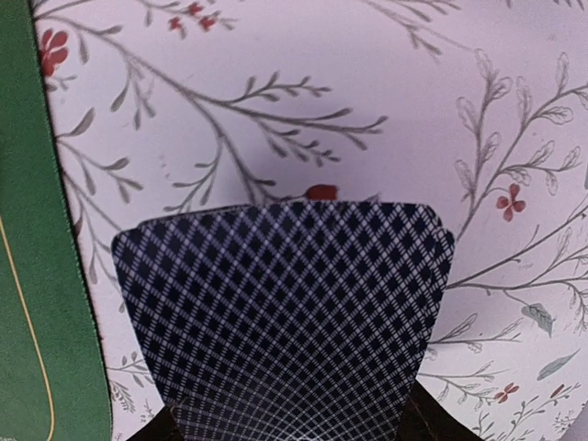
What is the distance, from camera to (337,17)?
0.068 meters

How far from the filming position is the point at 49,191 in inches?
3.02

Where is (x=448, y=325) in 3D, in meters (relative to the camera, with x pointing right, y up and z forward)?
(0.054, -0.038, 0.098)

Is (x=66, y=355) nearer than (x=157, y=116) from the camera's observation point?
No

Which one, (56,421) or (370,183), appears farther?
(56,421)

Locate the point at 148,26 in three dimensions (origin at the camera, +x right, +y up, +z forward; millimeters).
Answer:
(-39, 52, 66)

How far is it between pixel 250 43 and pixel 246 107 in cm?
1.7

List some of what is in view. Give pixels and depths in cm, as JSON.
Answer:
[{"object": "flowered tablecloth", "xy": [276, 92], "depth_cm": 7.4}]

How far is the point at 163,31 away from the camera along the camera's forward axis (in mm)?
67

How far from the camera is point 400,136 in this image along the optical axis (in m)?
0.078

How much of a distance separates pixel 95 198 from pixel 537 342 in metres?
0.182

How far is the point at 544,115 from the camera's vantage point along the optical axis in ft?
0.249

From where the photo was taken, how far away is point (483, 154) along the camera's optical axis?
8.0 centimetres

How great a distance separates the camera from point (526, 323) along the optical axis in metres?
0.101

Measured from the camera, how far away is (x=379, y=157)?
0.080 meters

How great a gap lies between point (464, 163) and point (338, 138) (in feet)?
0.125
